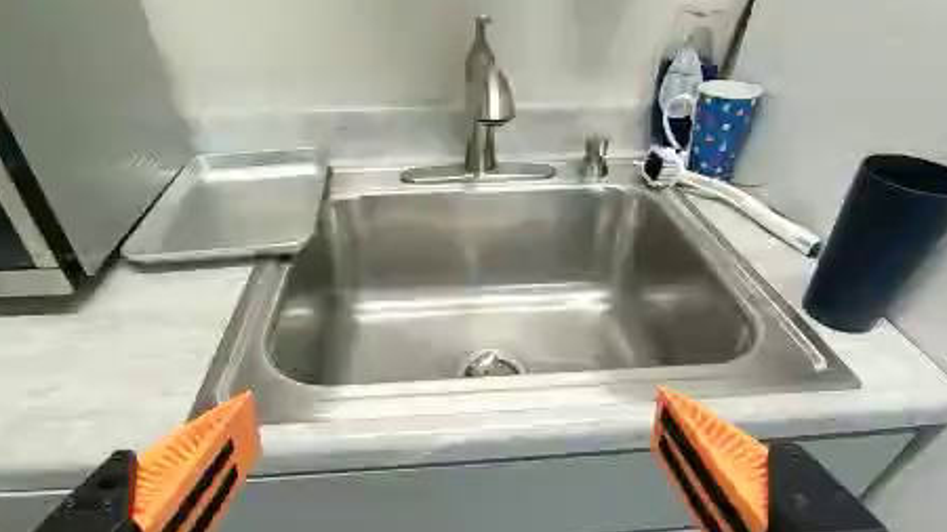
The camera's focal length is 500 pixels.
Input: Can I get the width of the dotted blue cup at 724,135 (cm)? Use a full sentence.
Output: The estimated width of the dotted blue cup at 724,135 is 8.1 cm.
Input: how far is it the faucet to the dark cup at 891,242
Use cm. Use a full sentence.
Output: The faucet and the dark cup at 891,242 are 42.2 cm apart.
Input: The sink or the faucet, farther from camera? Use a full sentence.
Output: Comparing the faucet and the sink, the more distant object is the sink.
